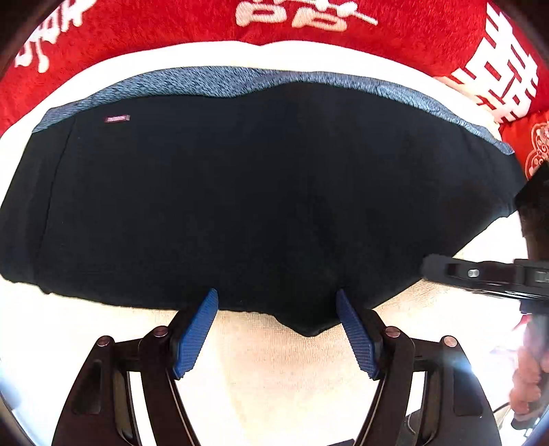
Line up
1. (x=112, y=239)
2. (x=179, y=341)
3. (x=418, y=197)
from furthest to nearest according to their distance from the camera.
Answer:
(x=418, y=197) → (x=112, y=239) → (x=179, y=341)

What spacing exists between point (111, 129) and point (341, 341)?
255 millimetres

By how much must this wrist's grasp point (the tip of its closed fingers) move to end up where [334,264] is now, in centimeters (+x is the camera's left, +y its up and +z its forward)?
(-3.8, 1.5, 0.2)

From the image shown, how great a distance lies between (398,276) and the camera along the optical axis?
0.136 meters

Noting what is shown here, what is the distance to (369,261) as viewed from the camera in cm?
13.4

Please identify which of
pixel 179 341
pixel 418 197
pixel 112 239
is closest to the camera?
pixel 179 341

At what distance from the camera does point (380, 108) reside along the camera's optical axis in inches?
6.54

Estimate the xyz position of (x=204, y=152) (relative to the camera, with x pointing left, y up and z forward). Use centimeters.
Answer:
(5.1, 5.9, 13.9)

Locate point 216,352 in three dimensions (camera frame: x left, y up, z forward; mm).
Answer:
(41, -82, 127)

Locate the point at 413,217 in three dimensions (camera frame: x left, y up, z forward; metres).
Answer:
(-0.112, 0.013, 0.145)

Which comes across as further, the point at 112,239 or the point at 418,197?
the point at 418,197

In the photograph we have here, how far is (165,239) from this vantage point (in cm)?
12.2

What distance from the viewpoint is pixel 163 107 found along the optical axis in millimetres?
138

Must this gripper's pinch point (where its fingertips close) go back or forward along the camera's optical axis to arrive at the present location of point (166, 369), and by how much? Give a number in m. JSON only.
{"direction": "back", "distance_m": 0.078}

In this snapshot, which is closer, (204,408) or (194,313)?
(194,313)

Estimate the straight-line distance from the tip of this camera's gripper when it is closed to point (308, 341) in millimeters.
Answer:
46

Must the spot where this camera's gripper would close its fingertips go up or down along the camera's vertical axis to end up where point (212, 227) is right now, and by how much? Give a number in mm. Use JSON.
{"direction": "up", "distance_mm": 38}

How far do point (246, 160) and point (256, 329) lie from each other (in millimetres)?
115

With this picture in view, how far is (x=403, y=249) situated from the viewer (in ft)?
0.456

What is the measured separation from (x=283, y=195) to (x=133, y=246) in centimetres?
10.7

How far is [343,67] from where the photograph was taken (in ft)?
0.626

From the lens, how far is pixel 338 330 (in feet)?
0.440

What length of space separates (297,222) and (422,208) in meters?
0.112

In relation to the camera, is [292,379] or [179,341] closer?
[179,341]

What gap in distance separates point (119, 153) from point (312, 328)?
195 millimetres

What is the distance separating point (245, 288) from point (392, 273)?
104 millimetres

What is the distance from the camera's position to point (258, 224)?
0.436 feet
